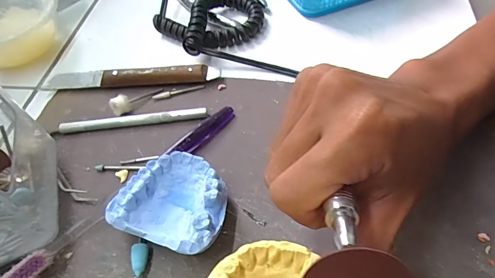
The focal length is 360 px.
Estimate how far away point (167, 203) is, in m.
0.213
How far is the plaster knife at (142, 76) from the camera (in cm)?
30.8
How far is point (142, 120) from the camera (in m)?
0.280
